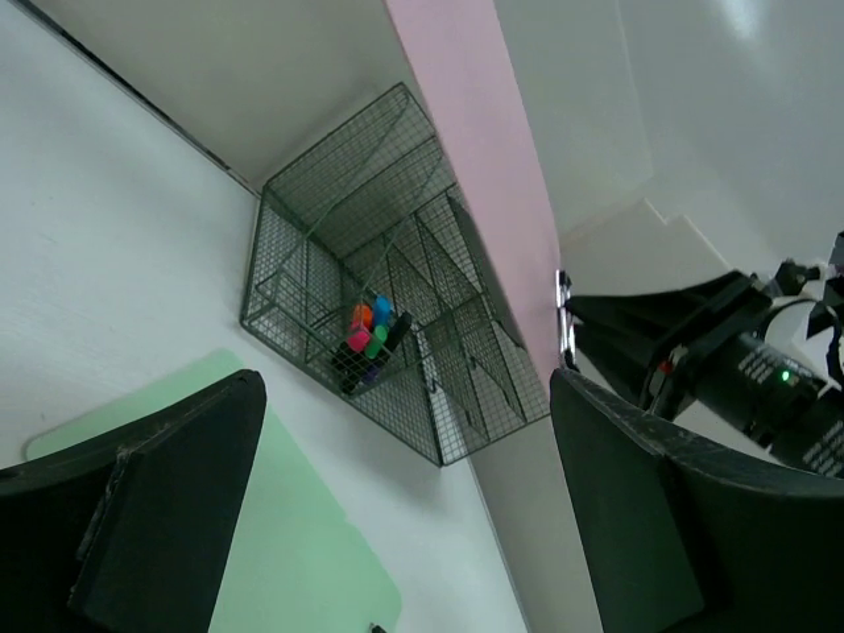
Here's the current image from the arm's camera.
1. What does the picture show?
A gripper's view of a white surface with a dark mesh organizer holding colorful capped items, a pale green flat sheet, a pink panel and another robot arm at the right.
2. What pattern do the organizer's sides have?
A wire mesh grid
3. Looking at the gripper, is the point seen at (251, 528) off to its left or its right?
left
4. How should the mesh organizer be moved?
Keep it upright and grip its rim
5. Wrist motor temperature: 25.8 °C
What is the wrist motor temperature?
25.8 °C
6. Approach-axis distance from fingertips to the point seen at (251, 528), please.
4.6 centimeters
